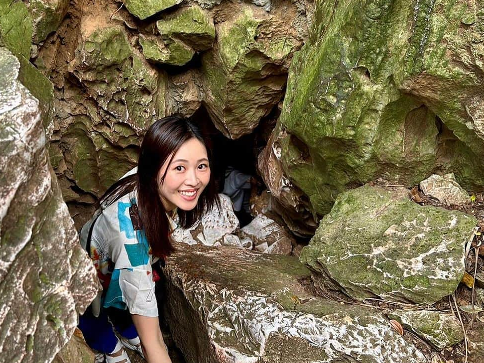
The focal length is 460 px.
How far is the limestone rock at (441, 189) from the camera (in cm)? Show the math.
Edge pixels: (420, 182), (468, 207)
Actual size ≈ 29.9 cm
Apparent size = √((468 - 420)² + (207 - 182)²) = 54 px
Depth = focal length · actual size / apparent size = 460 · 29.9 / 54 = 254.7 cm
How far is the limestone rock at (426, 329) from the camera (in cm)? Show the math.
Edge pixels: (398, 309), (455, 344)
Actual size ≈ 33.1 cm
Apparent size = √((455 - 398)² + (344 - 309)²) = 67 px
Depth = focal length · actual size / apparent size = 460 · 33.1 / 67 = 227.3 cm
